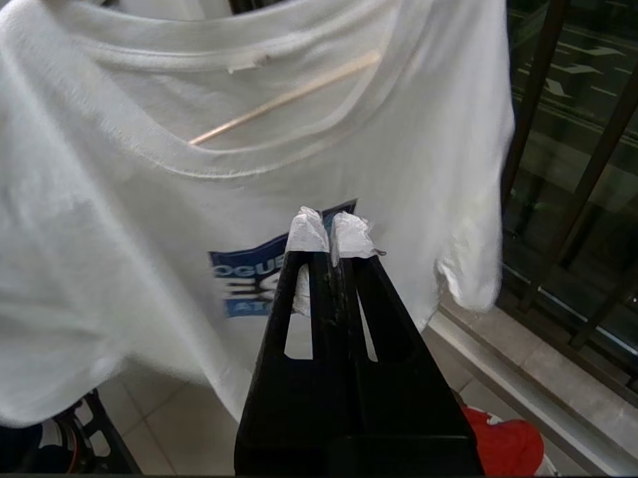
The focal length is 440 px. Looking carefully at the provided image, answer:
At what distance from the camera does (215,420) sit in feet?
4.215

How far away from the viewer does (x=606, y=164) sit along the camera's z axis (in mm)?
704

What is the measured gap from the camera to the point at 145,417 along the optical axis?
1.318 meters

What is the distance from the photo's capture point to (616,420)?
917mm

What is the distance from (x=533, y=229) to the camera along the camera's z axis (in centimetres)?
91.4

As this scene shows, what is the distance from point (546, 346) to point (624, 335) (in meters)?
0.165

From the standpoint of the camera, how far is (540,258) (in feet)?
3.073

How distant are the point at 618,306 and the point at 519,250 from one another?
0.675ft

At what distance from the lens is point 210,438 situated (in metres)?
1.256

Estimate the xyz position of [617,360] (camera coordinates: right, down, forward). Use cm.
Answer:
(61.5, 25.1, 94.2)

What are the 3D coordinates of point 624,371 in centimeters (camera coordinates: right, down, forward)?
(62.4, 27.1, 93.4)

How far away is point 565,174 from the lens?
775 mm

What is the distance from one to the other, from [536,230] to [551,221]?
5.2cm

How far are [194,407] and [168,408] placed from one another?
0.082m

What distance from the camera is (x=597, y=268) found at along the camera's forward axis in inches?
33.58

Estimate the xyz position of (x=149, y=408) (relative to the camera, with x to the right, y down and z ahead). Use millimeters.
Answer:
(-532, 529, 1335)
